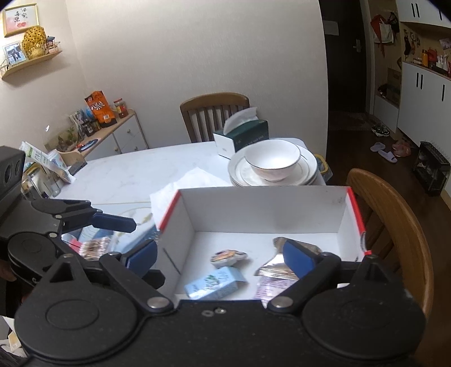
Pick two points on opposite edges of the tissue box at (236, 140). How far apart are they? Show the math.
True span ≈ 16.3 cm
Endpoints: (216, 146), (268, 131)
Apparent span = √((268 - 216)² + (146 - 131)²) = 54 px
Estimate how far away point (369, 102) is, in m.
2.20
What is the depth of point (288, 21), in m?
0.84
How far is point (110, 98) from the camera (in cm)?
128.3
